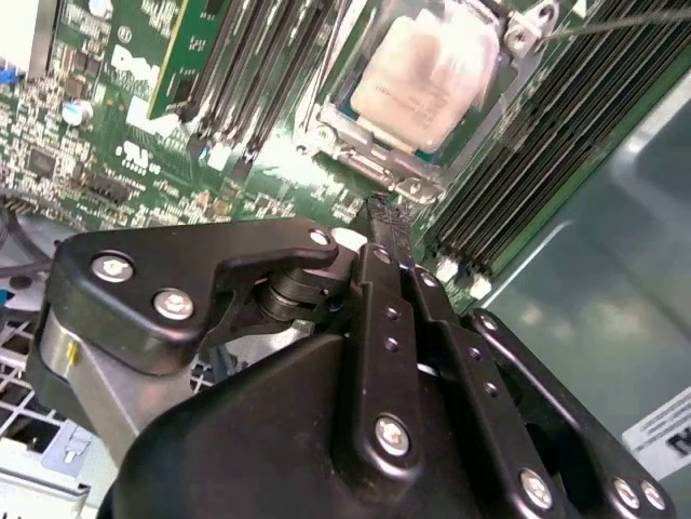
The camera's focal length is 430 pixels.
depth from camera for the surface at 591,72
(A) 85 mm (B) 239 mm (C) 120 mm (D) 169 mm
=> (D) 169 mm
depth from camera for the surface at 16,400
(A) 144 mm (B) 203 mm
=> (B) 203 mm
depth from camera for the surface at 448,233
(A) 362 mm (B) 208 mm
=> (B) 208 mm
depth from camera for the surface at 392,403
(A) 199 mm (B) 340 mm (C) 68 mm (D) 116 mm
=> (C) 68 mm
